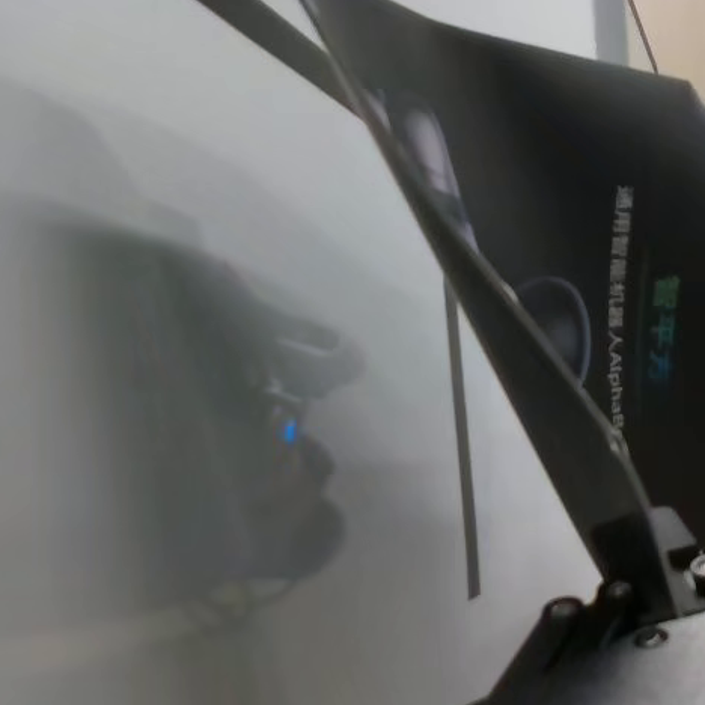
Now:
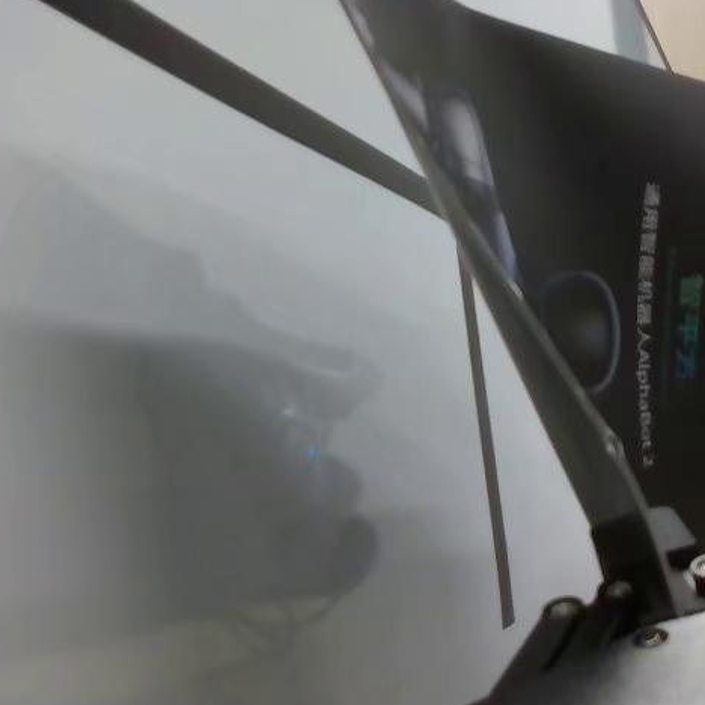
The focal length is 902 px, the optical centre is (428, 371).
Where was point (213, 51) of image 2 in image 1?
out of view
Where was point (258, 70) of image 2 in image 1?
out of view
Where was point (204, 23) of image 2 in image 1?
out of view
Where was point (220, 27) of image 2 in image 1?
out of view
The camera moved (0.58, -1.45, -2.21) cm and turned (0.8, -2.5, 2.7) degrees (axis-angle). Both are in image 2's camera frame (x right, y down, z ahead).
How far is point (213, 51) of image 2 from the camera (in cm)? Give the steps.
In image 1: out of view, so can't triangulate
Depth by eye: about 28.6 cm
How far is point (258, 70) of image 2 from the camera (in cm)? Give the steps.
In image 1: out of view, so can't triangulate
Depth by eye: about 30.7 cm
